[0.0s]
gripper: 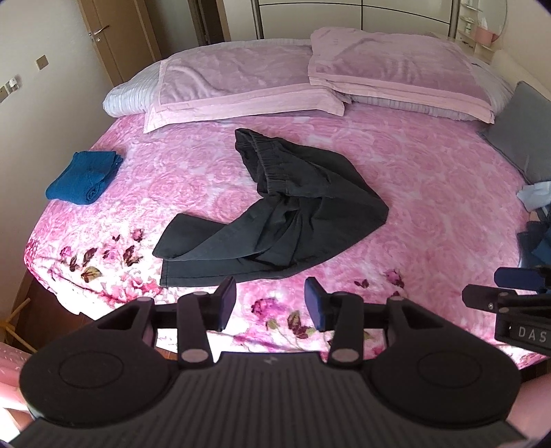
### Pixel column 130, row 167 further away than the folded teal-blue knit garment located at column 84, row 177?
yes

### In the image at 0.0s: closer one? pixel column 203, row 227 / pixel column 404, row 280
Pixel column 404, row 280, I think.

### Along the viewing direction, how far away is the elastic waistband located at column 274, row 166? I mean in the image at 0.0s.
I'd say 0.614 m.

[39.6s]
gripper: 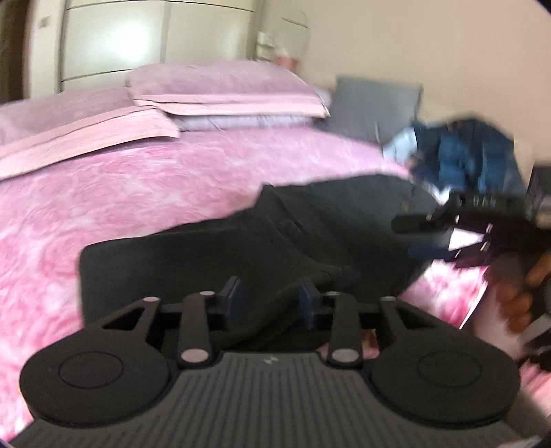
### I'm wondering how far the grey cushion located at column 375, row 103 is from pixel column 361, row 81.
It comes to 0.163 m.

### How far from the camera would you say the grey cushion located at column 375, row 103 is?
Approximately 0.961 m.

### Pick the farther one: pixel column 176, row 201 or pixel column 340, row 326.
Pixel column 176, row 201 is the farther one.

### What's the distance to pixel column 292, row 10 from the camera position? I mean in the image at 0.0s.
The depth is 1.662 m.

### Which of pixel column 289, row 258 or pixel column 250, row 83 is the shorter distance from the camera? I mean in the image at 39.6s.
It looks like pixel column 289, row 258 is nearer.

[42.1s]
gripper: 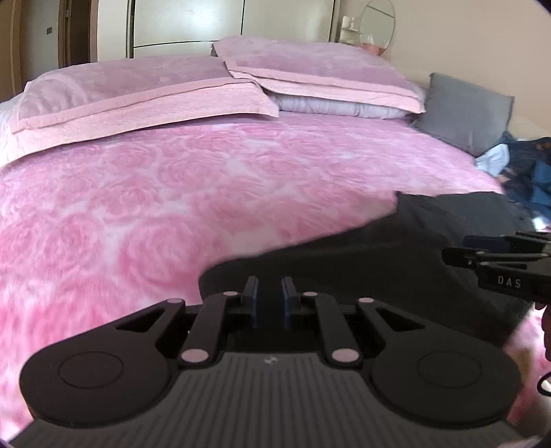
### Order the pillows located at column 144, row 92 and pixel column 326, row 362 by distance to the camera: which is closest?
It's pixel column 326, row 362.

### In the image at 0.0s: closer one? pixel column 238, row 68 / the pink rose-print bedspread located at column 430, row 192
The closer one is the pink rose-print bedspread located at column 430, row 192.

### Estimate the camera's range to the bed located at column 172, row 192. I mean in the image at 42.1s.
Roughly 0.360 m.

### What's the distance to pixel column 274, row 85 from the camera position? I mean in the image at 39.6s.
It's 0.893 m away.

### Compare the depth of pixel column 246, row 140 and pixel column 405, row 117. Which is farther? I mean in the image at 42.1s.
I think pixel column 405, row 117.

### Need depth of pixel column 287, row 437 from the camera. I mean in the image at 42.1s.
The depth is 0.036 m.

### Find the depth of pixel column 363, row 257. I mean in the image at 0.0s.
The depth is 0.535 m.

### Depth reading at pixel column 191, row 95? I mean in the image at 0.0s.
Pixel column 191, row 95 sits about 0.858 m away.

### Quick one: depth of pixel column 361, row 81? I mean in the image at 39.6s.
I'd say 1.026 m.

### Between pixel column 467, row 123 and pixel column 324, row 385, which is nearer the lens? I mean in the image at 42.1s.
Pixel column 324, row 385, it seems.

